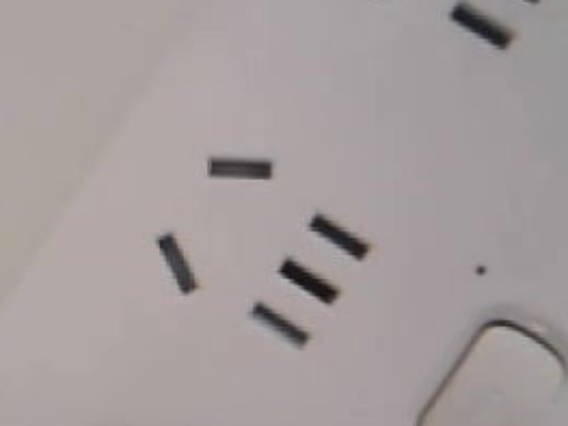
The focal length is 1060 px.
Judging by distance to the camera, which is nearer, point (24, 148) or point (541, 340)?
point (541, 340)

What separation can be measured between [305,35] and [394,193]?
0.021 metres

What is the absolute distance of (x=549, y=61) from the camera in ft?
0.411

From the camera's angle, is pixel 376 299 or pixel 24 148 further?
pixel 24 148

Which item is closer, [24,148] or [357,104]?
[357,104]

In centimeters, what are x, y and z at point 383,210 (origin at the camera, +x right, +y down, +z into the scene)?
(1.1, 0.0, 12.3)

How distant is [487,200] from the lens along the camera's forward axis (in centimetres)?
12.4

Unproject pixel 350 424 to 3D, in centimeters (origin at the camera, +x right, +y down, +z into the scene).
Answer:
(0.7, 2.4, 12.0)

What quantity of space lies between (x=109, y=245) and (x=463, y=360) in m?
0.042

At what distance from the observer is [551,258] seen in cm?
12.4

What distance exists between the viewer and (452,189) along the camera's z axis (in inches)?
4.86

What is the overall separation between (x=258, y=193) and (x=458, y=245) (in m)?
0.023

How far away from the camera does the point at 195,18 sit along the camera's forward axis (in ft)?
0.411

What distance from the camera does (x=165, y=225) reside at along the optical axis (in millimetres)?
122

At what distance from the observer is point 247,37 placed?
124 mm

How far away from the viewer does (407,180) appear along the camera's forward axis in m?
0.123

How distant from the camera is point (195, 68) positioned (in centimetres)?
12.4

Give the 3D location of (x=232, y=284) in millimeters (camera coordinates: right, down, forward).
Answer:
(-6, 8, 122)

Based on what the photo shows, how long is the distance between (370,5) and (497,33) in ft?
0.047
